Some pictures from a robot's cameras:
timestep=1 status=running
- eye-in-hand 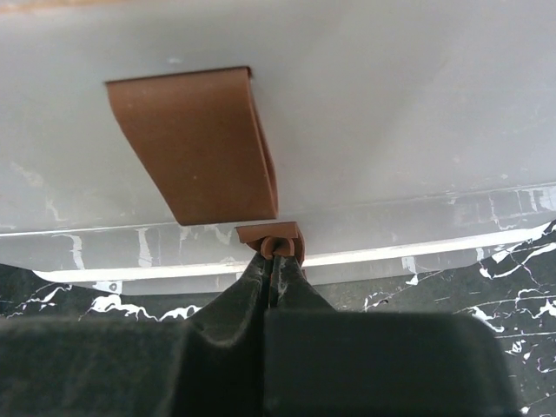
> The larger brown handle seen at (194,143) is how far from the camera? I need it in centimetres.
7.4 centimeters, roughly.
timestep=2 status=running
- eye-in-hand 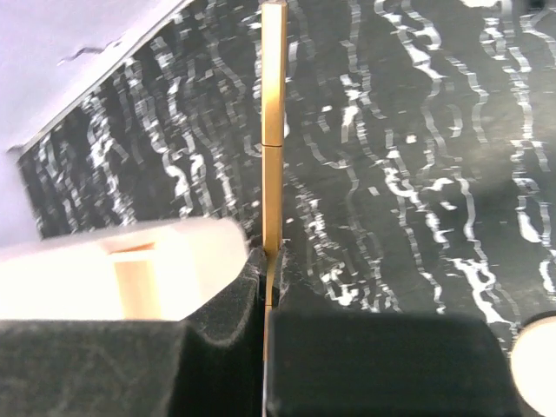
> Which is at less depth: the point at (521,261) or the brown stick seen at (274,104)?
I'd say the brown stick seen at (274,104).
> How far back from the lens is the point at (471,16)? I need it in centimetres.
Approximately 29.9 centimeters.
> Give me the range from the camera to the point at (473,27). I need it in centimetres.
It's about 30.0 centimeters away.
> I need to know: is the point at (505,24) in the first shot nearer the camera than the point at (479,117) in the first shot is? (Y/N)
Y
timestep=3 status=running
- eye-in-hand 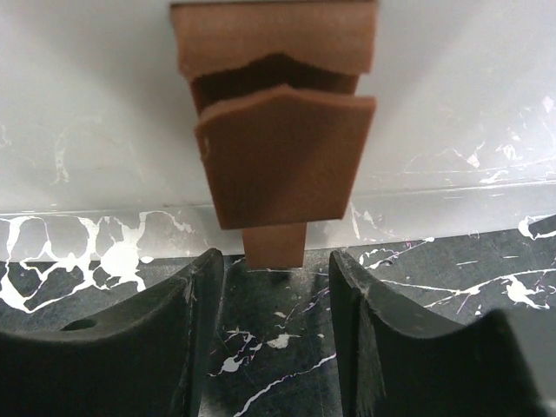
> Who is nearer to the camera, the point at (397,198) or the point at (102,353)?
The closer one is the point at (102,353).
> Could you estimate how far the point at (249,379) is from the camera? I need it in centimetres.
Approximately 15.5 centimeters.
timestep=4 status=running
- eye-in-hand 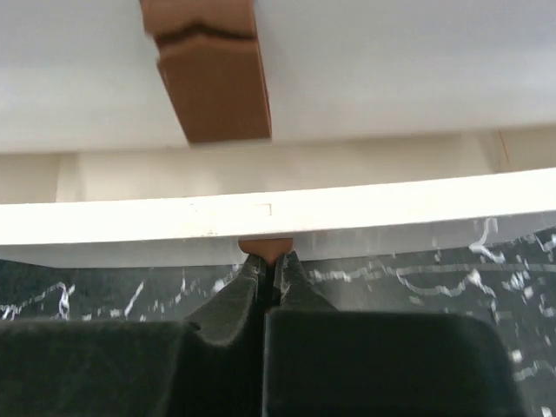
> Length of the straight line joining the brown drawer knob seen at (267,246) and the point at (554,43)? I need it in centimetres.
10.1 centimeters or so.
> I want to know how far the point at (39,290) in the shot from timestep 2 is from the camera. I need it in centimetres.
31.1 centimeters or so.
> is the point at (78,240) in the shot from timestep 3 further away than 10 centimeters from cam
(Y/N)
Y
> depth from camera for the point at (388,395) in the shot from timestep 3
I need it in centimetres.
I'd estimate 5.9 centimeters.
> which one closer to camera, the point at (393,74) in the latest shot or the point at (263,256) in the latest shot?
the point at (393,74) in the latest shot
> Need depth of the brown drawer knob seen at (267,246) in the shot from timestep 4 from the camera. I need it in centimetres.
Somewhere near 13.0 centimeters.
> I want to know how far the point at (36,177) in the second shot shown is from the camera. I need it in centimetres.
It's 70.5 centimeters away.
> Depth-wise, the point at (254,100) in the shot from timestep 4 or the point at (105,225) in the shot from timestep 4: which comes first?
Should be the point at (254,100) in the shot from timestep 4.
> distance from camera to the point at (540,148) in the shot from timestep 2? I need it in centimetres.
28.5 centimeters from the camera.
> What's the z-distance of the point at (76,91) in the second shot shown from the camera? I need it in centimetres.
I'd say 59.6 centimeters.
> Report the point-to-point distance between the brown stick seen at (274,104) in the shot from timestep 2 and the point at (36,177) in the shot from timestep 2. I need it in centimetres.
Straight line: 73.8 centimeters.
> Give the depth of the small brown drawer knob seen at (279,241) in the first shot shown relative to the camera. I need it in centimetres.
It's roughly 14.0 centimeters from the lens.
